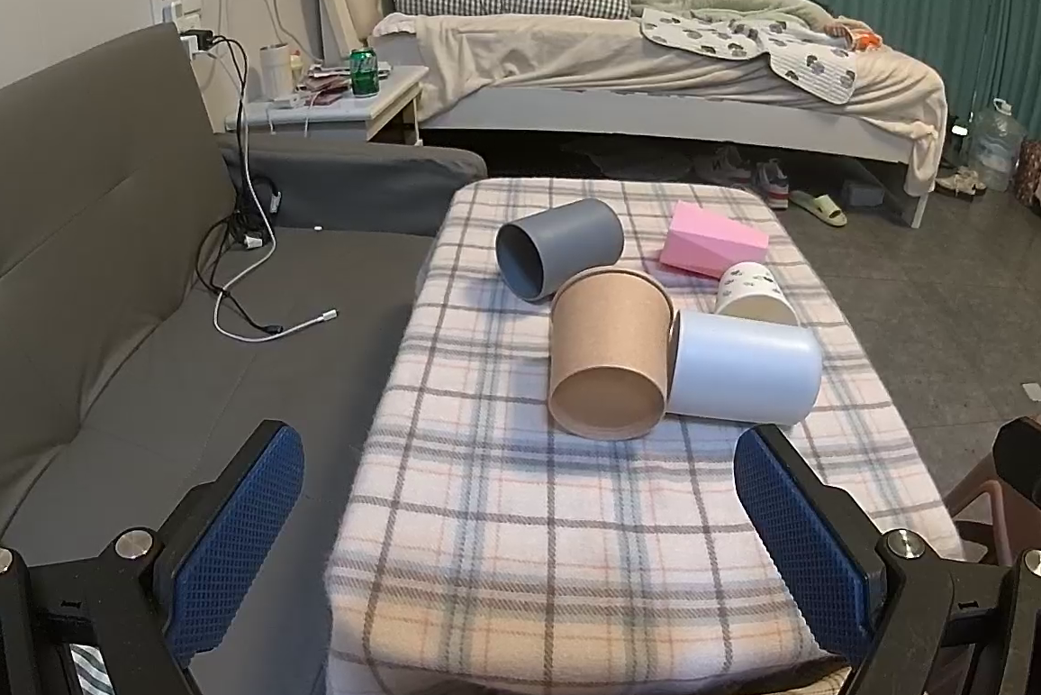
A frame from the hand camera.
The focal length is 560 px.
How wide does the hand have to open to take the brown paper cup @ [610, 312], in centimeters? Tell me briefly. The breadth of the brown paper cup @ [610, 312] is about 7.4 cm.
